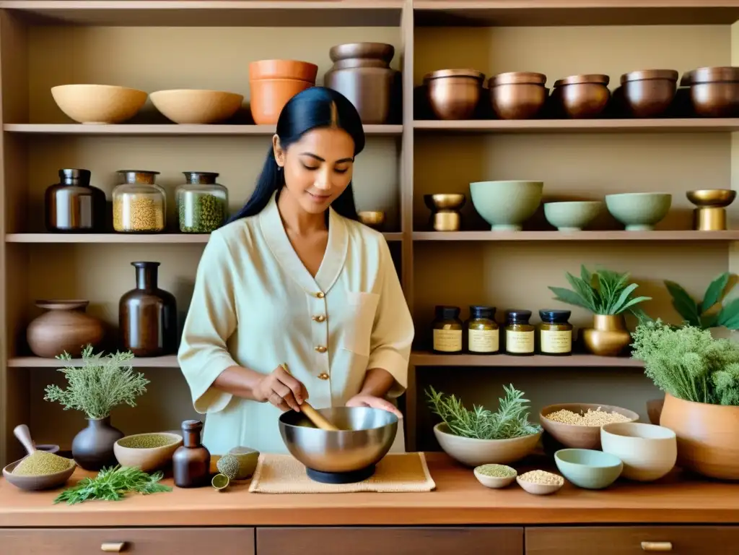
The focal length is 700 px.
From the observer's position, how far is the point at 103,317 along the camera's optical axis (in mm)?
2709

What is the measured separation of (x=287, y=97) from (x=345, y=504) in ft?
4.63

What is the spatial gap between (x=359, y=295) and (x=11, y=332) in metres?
1.30

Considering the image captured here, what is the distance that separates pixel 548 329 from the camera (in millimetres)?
2453

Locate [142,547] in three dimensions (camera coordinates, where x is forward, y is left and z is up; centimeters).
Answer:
(151, 49, -58)

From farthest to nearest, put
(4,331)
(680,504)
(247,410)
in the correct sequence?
(4,331)
(247,410)
(680,504)

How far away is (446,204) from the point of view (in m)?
2.48

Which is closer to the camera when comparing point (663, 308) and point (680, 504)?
point (680, 504)

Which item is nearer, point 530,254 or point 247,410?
point 247,410

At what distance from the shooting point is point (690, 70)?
2668 mm

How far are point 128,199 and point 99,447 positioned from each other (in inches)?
39.3

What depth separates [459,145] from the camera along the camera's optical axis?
8.87ft

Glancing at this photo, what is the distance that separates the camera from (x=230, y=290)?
200cm

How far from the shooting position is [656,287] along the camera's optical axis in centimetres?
272

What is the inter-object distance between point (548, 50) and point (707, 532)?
6.02 feet

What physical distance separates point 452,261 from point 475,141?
0.47 metres

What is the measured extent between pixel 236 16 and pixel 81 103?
2.04 ft

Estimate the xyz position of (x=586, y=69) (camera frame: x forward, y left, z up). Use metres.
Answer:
(2.70, -0.84, 0.80)

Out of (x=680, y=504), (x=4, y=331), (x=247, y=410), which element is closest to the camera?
(x=680, y=504)

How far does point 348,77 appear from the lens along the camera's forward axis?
7.82ft

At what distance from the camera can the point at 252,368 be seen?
2006 mm

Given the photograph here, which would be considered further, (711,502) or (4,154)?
(4,154)

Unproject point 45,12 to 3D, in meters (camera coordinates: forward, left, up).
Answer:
(2.47, 1.15, 0.94)
